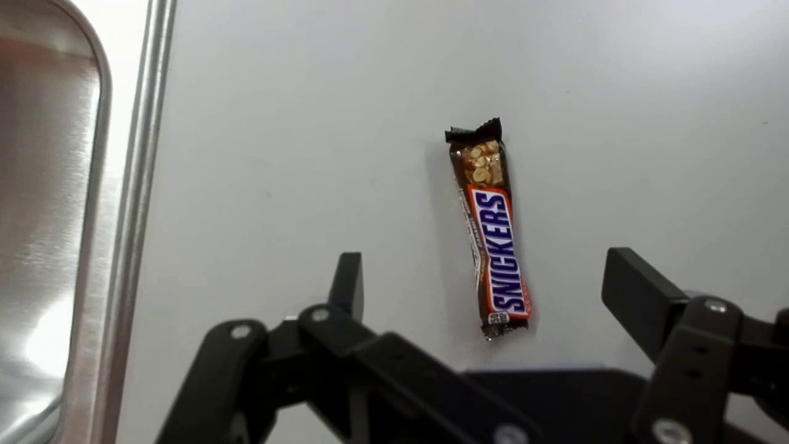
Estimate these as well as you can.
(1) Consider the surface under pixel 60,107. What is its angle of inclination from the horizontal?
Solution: 12 degrees
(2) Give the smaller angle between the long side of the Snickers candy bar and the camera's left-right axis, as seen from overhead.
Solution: 78 degrees
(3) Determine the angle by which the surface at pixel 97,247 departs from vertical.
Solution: 75 degrees
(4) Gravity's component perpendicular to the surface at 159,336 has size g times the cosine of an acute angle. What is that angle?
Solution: 0 degrees
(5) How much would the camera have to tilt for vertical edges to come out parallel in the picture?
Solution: 80 degrees
